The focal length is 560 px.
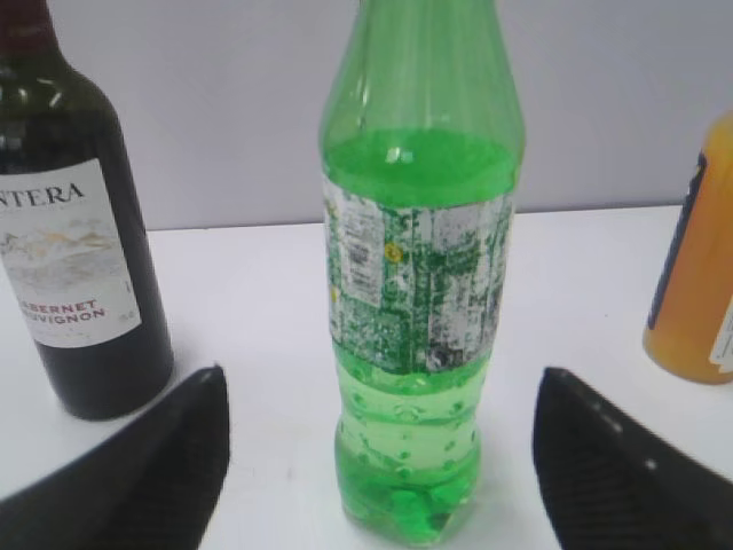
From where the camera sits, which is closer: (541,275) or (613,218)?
(541,275)

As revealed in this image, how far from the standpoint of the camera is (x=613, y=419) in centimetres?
9.4

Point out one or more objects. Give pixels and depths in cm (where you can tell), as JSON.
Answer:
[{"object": "orange juice bottle", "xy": [699, 276], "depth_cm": 29.6}, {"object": "tall transparent green plastic bottle", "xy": [423, 288]}, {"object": "dark glass wine bottle", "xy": [69, 229]}]

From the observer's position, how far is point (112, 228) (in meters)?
0.25

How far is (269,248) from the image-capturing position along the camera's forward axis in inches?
16.89

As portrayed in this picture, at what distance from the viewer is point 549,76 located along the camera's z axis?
43.8cm

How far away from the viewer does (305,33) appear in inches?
15.57

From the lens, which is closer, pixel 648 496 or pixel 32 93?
pixel 648 496

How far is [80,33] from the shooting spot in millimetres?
377

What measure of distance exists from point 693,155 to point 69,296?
1.616 feet

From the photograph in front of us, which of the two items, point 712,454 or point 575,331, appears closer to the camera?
point 712,454

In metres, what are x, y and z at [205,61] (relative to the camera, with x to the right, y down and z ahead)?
(-0.115, -0.138, 0.396)

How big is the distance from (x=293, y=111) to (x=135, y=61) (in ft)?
0.37

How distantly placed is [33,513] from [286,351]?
10.38 inches

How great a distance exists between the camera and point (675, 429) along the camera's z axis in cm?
29.5

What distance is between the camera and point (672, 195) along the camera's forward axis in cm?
51.3

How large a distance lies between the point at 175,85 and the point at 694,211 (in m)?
0.34

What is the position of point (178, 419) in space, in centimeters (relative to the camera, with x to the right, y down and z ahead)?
(-3.2, 2.7, 9.3)
